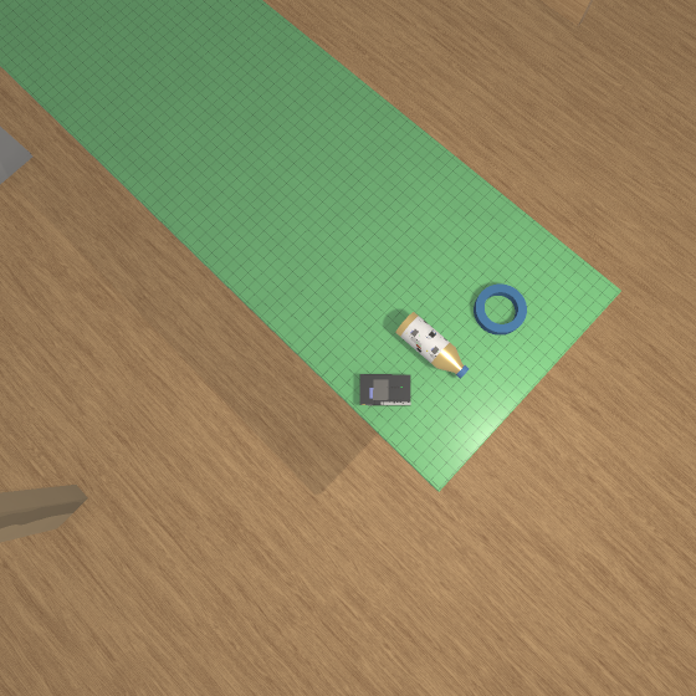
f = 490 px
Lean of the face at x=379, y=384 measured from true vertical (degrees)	90
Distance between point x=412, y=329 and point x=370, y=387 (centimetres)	15.6
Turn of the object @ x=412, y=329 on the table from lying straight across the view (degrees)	43
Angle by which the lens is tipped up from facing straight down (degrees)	12
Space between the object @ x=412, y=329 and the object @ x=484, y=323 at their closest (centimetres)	8.6
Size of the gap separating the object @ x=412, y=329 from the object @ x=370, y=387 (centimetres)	4.9
